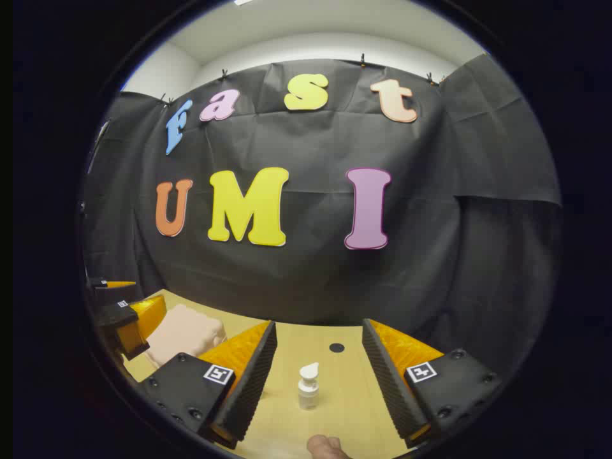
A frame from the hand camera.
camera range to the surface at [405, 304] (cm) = 77.5
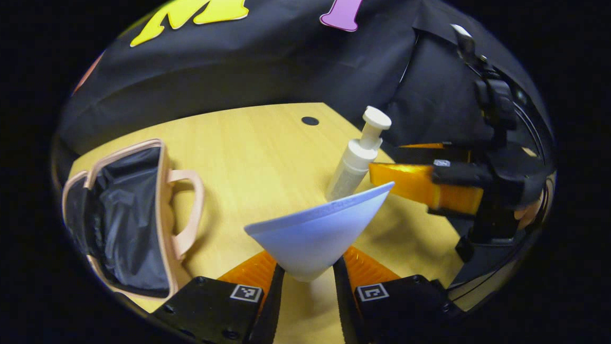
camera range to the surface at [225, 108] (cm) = 44.6
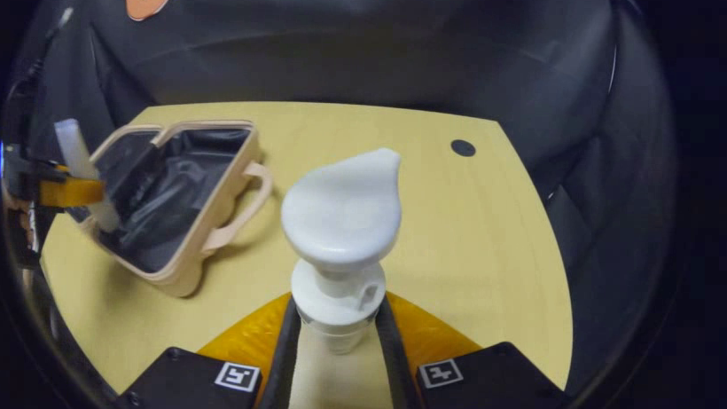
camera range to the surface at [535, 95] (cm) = 62.8
